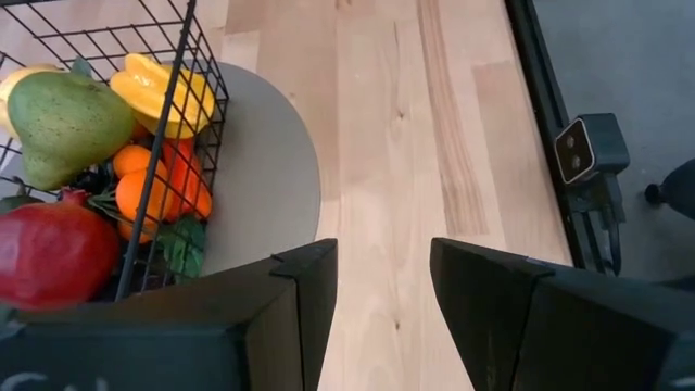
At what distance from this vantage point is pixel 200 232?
32.4 cm

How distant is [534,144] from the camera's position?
33.7cm

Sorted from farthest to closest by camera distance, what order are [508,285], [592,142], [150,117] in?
[150,117] → [592,142] → [508,285]

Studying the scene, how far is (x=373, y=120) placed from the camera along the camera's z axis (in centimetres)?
37.2

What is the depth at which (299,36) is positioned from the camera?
17.31 inches

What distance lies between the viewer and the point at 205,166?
14.64 inches

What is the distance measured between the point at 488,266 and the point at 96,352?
0.223 ft

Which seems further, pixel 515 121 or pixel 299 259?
pixel 515 121

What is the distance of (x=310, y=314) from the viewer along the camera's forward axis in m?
0.07

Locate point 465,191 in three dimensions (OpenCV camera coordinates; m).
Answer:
(0.106, -0.007, 0.325)

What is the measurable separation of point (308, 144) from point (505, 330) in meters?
0.32

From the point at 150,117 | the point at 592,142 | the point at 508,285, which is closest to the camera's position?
the point at 508,285

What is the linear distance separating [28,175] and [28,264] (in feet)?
0.28

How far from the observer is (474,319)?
81 millimetres

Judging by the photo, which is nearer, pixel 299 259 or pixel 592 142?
pixel 299 259

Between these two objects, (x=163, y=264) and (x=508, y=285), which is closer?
(x=508, y=285)

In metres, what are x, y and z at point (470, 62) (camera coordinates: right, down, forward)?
(0.133, -0.151, 0.388)

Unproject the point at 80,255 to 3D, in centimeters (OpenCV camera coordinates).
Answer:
(-19.7, 4.1, 25.4)

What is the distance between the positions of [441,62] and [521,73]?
0.09 metres

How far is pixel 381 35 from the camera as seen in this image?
16.61 inches

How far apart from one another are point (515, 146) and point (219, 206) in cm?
29.6

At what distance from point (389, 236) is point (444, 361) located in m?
0.11

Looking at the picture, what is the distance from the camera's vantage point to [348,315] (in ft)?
0.96
